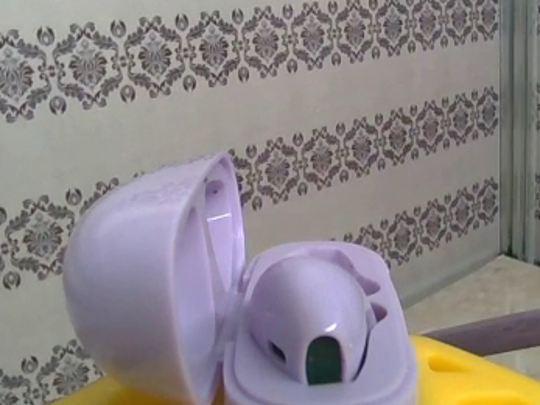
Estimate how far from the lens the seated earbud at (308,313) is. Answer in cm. 6 cm
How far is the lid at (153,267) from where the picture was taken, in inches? 2 in
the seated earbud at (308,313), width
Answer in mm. 14 mm
